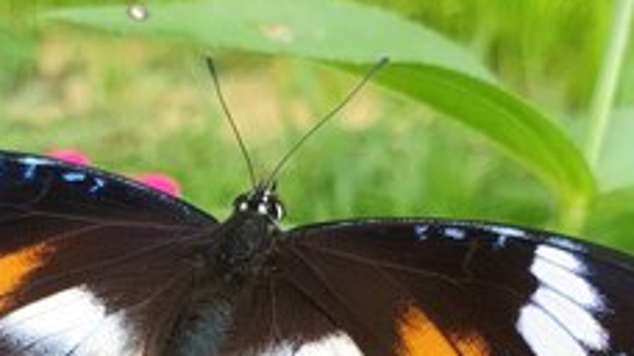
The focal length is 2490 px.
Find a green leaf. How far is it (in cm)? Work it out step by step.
Pixel: (362, 48)
Opposite edges: (51, 15), (590, 171)
Apparent size = sqrt((590 - 51)**2 + (171 - 15)**2) = 561 px
Real size ~ 4.4 cm
Distance = focal length * real size / apparent size = 2490 * 4.4 / 561 = 19.5 cm
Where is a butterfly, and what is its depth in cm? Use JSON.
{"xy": [251, 340], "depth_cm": 19.7}
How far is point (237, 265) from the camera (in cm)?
20.4
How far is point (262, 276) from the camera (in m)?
0.20
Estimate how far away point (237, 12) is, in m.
0.20
